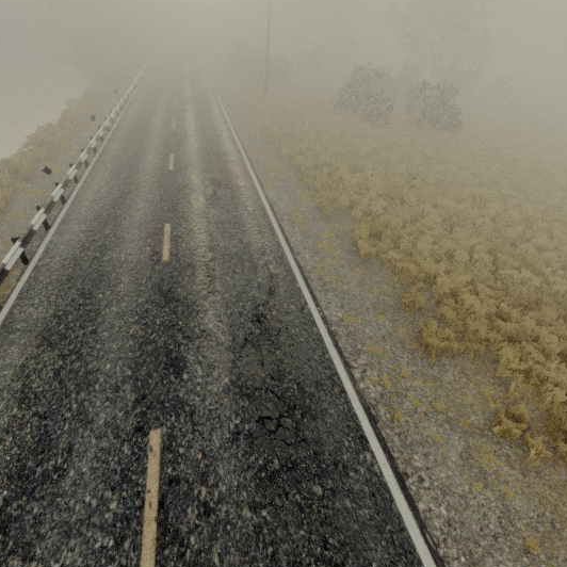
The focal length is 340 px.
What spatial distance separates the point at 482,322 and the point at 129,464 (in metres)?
7.47

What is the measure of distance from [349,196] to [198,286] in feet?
25.6

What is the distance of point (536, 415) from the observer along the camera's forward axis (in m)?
6.53

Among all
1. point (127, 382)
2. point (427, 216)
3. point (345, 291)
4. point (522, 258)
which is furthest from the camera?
point (427, 216)

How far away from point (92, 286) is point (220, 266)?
330 cm

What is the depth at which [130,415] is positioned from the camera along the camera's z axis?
6.05 meters

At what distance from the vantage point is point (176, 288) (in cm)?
882

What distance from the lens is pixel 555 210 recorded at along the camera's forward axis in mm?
14344

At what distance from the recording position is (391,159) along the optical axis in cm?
1854

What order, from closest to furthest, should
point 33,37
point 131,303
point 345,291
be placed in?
point 131,303 → point 345,291 → point 33,37

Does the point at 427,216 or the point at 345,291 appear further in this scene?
the point at 427,216

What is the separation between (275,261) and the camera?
10.1m

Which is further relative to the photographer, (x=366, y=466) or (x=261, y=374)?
(x=261, y=374)

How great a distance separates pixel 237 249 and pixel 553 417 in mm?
8526

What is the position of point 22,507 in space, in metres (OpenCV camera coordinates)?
(-3.71, 3.19, 4.92)

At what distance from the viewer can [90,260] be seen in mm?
9684

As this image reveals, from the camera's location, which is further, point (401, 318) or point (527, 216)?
point (527, 216)

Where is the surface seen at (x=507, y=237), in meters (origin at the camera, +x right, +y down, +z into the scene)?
(8.07, -1.68, 12.28)

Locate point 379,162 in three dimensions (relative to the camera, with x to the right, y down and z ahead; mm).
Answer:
(5144, -6484, 18092)

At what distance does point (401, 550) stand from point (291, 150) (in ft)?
54.0
